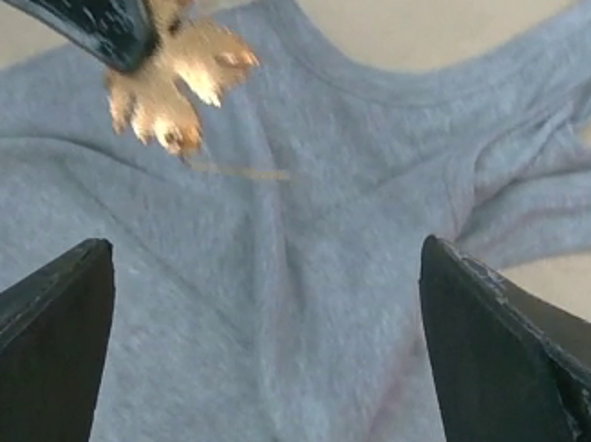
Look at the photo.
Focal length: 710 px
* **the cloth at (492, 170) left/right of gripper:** right
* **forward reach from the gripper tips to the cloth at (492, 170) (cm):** 15.2
